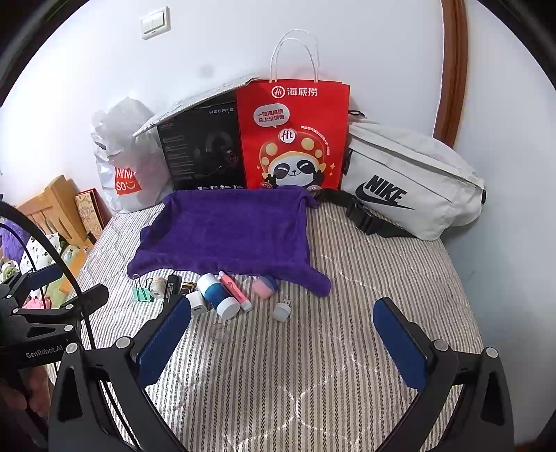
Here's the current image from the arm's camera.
Am I right that the blue-and-white bottle at [218, 296] is closer to the camera than the spot at pixel [377, 162], or not? (yes/no)
=> yes
How much further from the lens than the pink cap at [263, 287] is the purple towel at [229, 233]? I need it in mm. A rough figure will do. Write numbers in words.
=> one hundred four millimetres
What's the 3D distance the green binder clip at [142, 294] to the purple towel at [229, 233]? I need it in mm. A rough figure will do. Write numbers in words.
=> two hundred seventeen millimetres
Checking: how far is the pink marker at [235, 290] from the pink cap at [263, 287]? I need it in mm. A rough figure will do. Write numbers in words.
=> forty-seven millimetres
Is the distance from the camera to the green binder clip at [142, 294] greater than the distance to the spot at pixel [271, 361]? (yes/no)
=> yes
